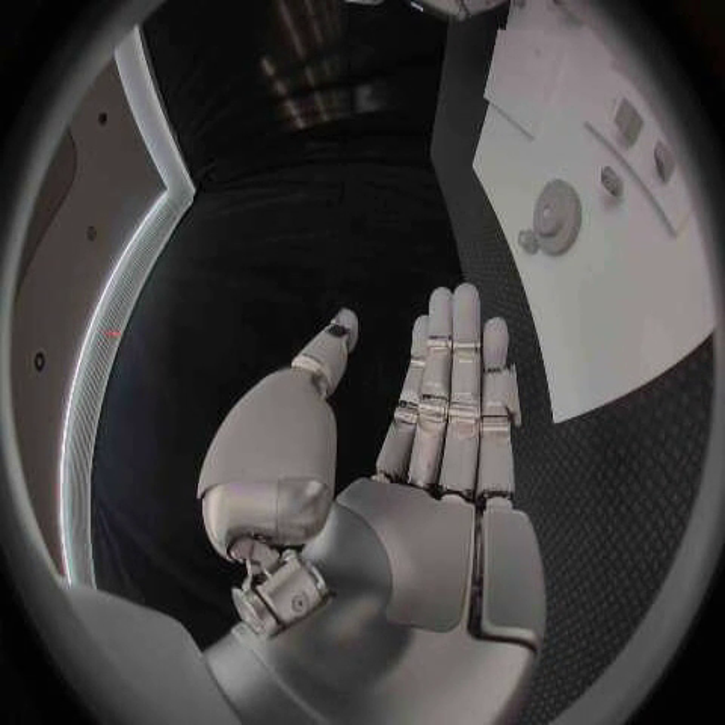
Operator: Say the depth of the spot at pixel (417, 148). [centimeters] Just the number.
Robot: 114.5
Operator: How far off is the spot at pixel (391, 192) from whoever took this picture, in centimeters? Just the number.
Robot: 99.8
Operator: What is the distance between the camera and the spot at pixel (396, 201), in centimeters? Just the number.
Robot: 97.2
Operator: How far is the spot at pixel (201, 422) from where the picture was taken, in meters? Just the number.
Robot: 0.649
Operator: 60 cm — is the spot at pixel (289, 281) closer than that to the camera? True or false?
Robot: false
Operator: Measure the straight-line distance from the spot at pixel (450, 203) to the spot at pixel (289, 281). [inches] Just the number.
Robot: 27.0
